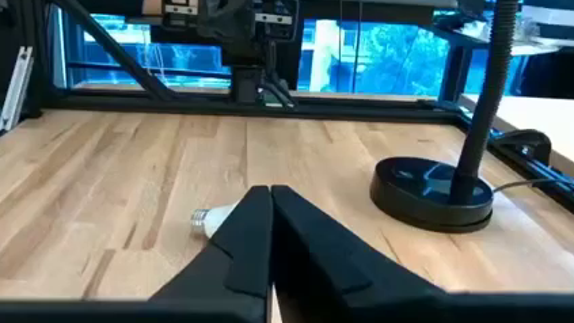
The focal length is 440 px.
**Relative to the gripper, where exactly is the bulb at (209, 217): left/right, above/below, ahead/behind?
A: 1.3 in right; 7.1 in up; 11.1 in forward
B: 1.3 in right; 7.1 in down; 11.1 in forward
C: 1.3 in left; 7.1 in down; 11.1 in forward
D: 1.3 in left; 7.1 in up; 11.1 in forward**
C: 1.3 in left; 7.1 in down; 11.1 in forward

